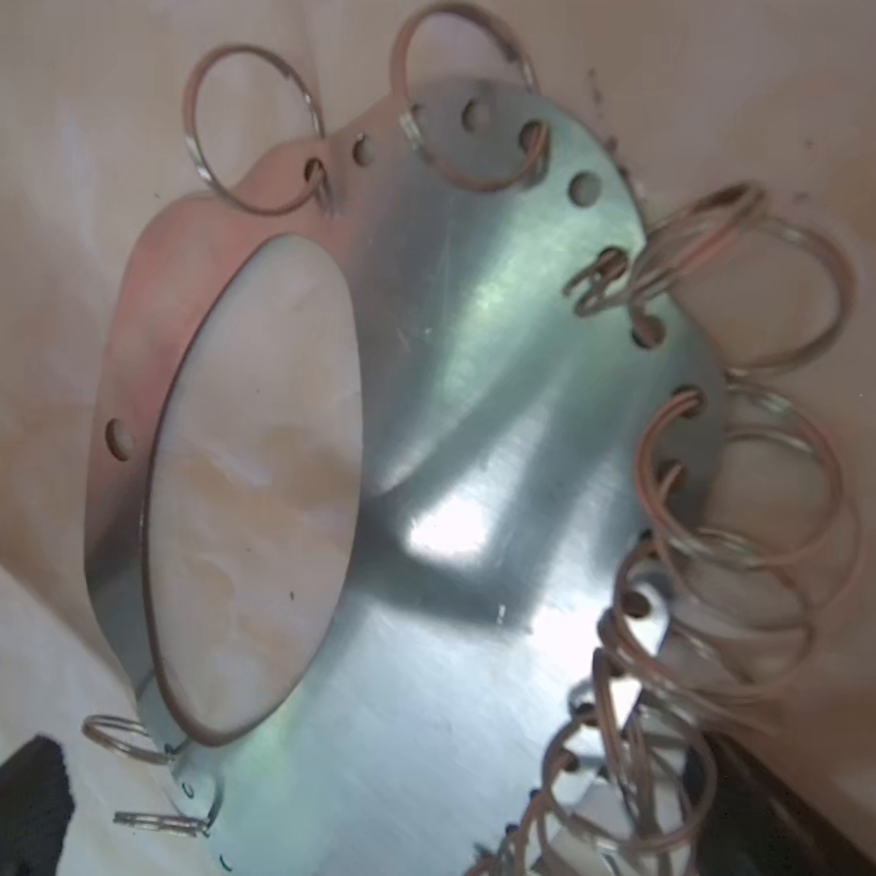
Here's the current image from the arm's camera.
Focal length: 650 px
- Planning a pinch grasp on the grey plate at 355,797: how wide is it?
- 0.110 metres
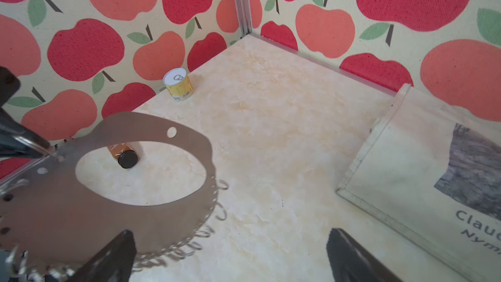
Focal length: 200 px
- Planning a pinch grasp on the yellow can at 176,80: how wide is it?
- 0.069 metres
